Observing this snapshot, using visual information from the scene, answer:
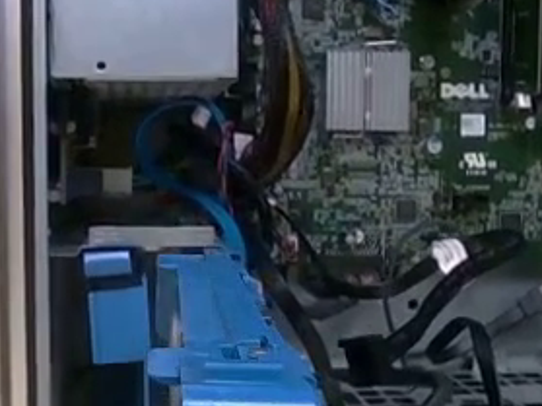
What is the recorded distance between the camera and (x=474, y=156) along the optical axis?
0.429 meters

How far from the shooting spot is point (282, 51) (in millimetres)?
326

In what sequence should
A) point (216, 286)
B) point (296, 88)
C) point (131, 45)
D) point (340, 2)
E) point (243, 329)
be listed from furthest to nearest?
1. point (340, 2)
2. point (296, 88)
3. point (131, 45)
4. point (216, 286)
5. point (243, 329)

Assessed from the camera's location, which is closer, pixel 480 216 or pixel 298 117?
pixel 298 117

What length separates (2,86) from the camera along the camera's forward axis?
40.7cm

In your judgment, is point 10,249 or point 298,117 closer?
point 298,117

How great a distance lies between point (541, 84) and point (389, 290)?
131 mm

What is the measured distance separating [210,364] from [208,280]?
0.072 metres

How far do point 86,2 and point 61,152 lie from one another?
0.056 metres

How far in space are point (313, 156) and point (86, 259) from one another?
0.592 ft

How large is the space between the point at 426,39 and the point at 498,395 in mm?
183

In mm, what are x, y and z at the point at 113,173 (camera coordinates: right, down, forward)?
(-65, -12, 311)

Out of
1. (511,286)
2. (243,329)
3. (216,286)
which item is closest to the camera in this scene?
(243,329)

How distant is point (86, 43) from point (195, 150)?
0.301 feet

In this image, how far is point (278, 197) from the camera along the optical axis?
0.409 m

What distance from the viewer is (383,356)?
8.97 inches

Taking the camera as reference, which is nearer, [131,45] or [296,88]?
[131,45]

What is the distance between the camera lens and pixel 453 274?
0.272 meters

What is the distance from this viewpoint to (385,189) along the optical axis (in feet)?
1.379

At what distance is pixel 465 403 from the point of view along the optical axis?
1.259 ft

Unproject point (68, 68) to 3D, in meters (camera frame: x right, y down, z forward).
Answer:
(-0.067, -0.044, 0.248)

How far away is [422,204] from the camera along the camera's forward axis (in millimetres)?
425

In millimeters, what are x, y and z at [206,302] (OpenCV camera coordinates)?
(-15, 23, 177)
